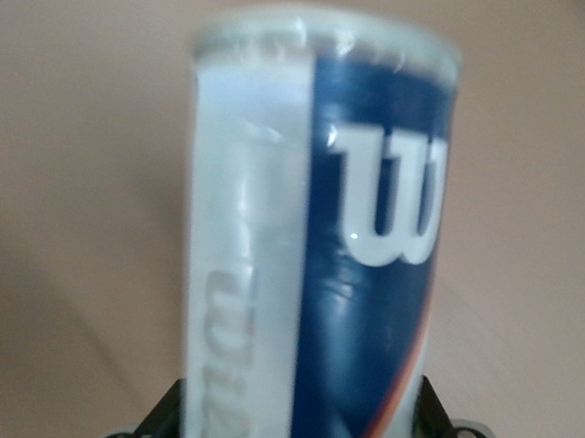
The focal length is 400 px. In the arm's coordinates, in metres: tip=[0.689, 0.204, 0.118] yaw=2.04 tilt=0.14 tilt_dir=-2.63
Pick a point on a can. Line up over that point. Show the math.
Can: pixel (317, 265)
Where the gripper would land: (303, 390)
Offset right in the picture ≈ 0.009 m
Offset up in the picture ≈ 0.053 m
Picture right, in the arm's axes = (cos(yaw), sin(yaw)) = (cos(2.04), sin(2.04)) = (-0.452, 0.892)
Picture up, in the arm's axes = (-sin(yaw), cos(yaw)) = (-0.892, -0.452)
Move = offset right × picture right + offset up × picture up = 0.009 × (-0.452, 0.892) + 0.053 × (-0.892, -0.452) = (-0.051, -0.016) m
Target = tip + move = (0.689, 0.204) + (-0.051, -0.016) = (0.638, 0.188) m
Length of the move = √((-0.051)² + (-0.016)²) = 0.053 m
Lined up before the move (within 0.02 m)? 0.053 ≥ 0.02, so no
